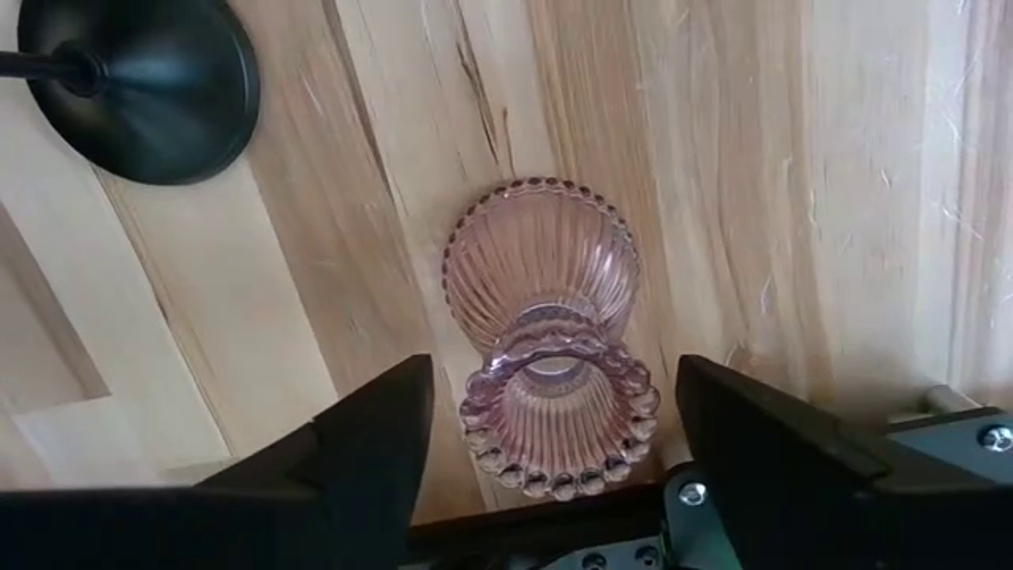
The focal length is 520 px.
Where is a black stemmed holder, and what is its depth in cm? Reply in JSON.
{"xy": [135, 65], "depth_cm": 16.1}
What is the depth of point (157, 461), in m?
0.22
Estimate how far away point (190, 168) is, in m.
0.17
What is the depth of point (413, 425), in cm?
9.0
